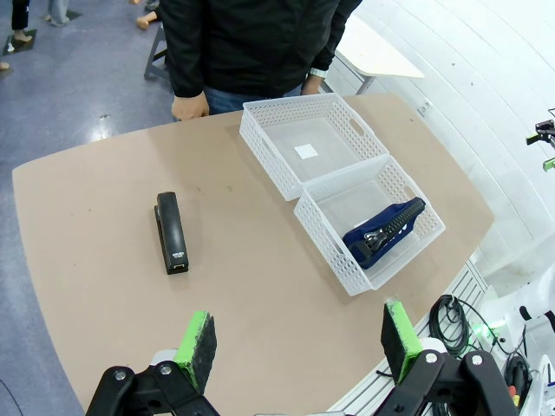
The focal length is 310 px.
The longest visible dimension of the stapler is 12.1 cm.
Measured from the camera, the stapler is 42.0 cm away.
